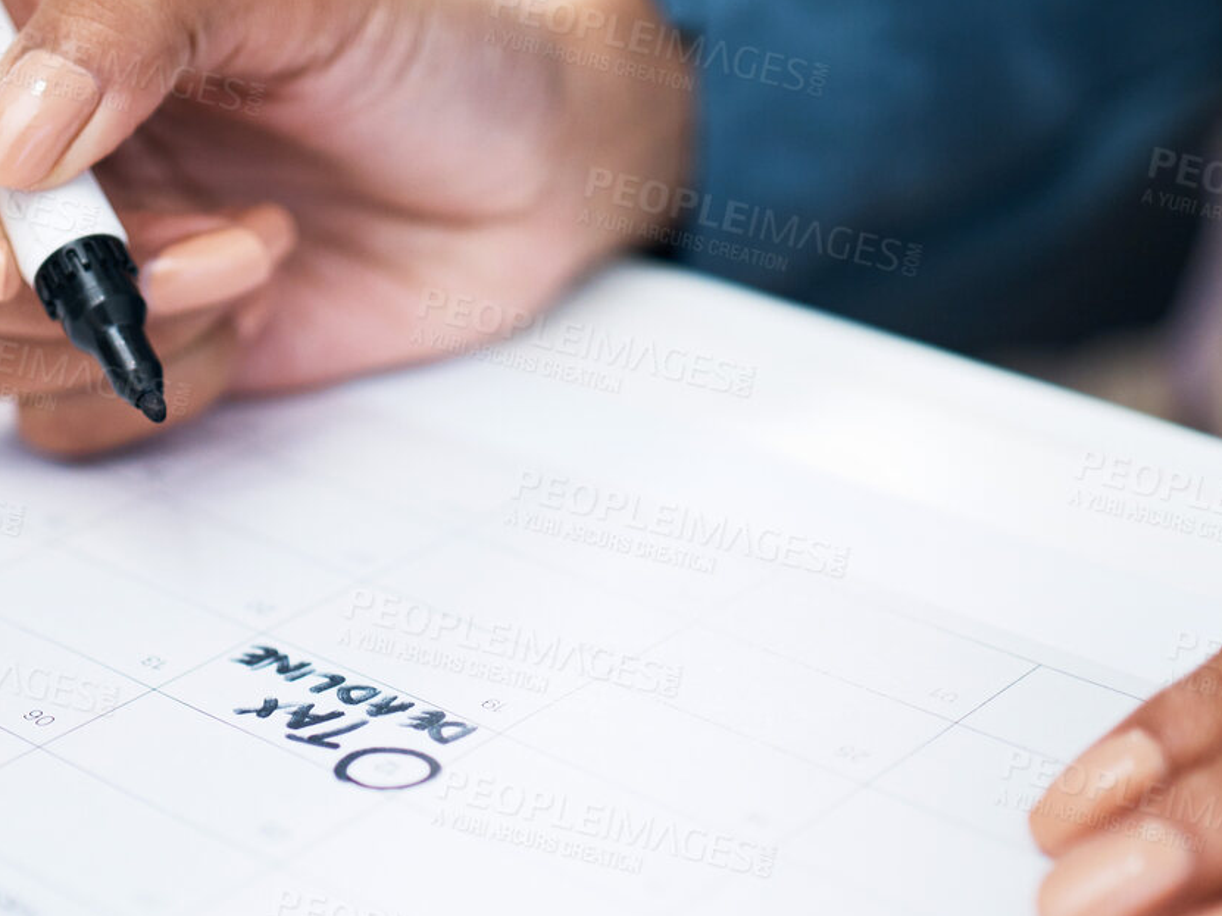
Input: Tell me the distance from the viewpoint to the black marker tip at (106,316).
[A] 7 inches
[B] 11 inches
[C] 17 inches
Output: B
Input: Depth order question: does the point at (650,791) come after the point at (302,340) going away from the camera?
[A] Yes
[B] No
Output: B
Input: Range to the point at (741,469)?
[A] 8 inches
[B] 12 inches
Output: B
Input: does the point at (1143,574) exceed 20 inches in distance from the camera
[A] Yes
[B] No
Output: B
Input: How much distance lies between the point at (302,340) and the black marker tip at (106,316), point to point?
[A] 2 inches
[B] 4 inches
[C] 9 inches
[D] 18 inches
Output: A
